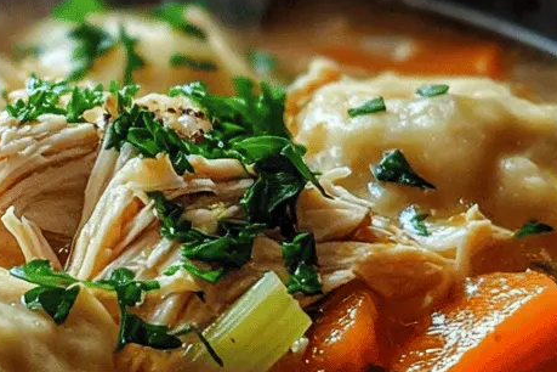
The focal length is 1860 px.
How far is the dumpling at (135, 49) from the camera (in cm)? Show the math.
Opposite edges: (15, 55), (244, 55)
Actual size: about 4.0 cm
Apparent size = 244 - 15 = 229 px
Distance = focal length * actual size / apparent size = 1860 * 4.0 / 229 = 32.5 cm
